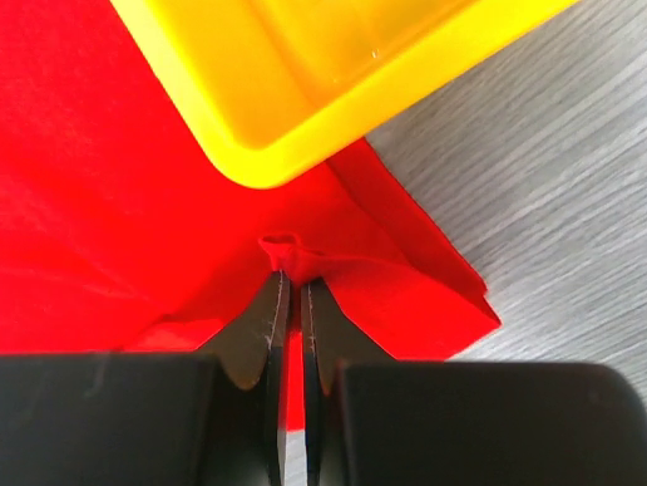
Who's closer to the camera, the surface at [39, 327] or the surface at [80, 248]?
a. the surface at [80, 248]
b. the surface at [39, 327]
Answer: a
I want to know how far the surface at [157, 137] is from the camera.
a. 13.9 cm
b. 36.8 cm
c. 8.5 cm
d. 22.6 cm
Answer: d
Report the depth value at the surface at [433, 294].
a. 19.0 cm
b. 41.8 cm
c. 202.2 cm
d. 92.0 cm
Answer: a
Checking: how far is the surface at [425, 211] from my camera right now?
a. 29.4 cm
b. 19.5 cm
Answer: b
